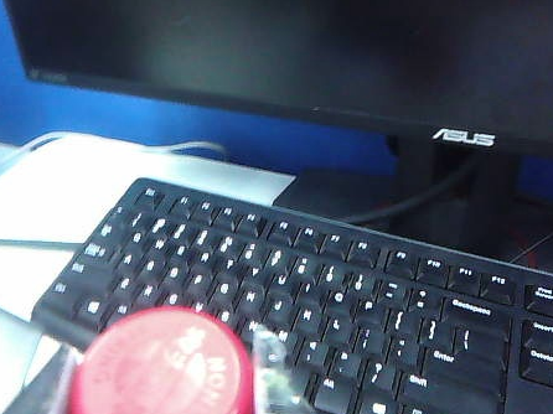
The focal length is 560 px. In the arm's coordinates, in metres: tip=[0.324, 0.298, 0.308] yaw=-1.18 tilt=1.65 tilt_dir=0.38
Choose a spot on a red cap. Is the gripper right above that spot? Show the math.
Red cap: pixel (168, 369)
Spot straight below the gripper: (165, 352)
Offset right in the picture ≈ 0.002 m
Offset up in the picture ≈ -0.006 m
Picture right, in the arm's axes = (cos(yaw), sin(yaw)) = (cos(-1.18), sin(-1.18)) = (0.381, -0.925)
Picture up, in the arm's axes = (-sin(yaw), cos(yaw)) = (0.925, 0.381)
Move = offset right × picture right + offset up × picture up = 0.002 × (0.381, -0.925) + (-0.006) × (0.925, 0.381) = (-0.005, -0.004) m
Goal = tip + move = (0.324, 0.298) + (-0.005, -0.004) = (0.319, 0.294) m
Distance to move = √((-0.005)² + (-0.004)²) = 0.006 m
Lined up (within 0.02 m)? 0.006 < 0.02, so yes
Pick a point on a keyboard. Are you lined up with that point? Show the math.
Keyboard: pixel (411, 336)
Spot straight below the gripper: (165, 352)
Offset right in the picture ≈ 0.100 m
Offset up in the picture ≈ 0.170 m
Picture right, in the arm's axes = (cos(yaw), sin(yaw)) = (cos(-1.18), sin(-1.18)) = (0.381, -0.925)
Picture up, in the arm's axes = (-sin(yaw), cos(yaw)) = (0.925, 0.381)
Move = offset right × picture right + offset up × picture up = 0.100 × (0.381, -0.925) + 0.170 × (0.925, 0.381) = (0.195, -0.028) m
Goal = tip + move = (0.324, 0.298) + (0.195, -0.028) = (0.519, 0.270) m
Distance to move = √(0.195² + (-0.028)²) = 0.197 m
Lined up (within 0.02 m)? 0.197 ≥ 0.02, so no
